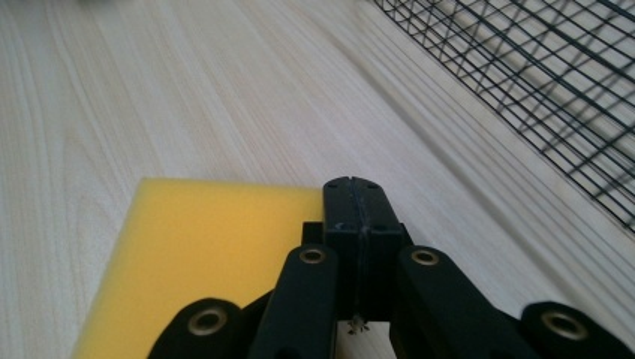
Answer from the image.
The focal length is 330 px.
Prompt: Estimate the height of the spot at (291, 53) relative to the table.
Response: About 0.000 metres.

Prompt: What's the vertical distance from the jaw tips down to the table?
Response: About 0.027 metres.

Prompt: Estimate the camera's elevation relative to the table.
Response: About 0.130 metres.

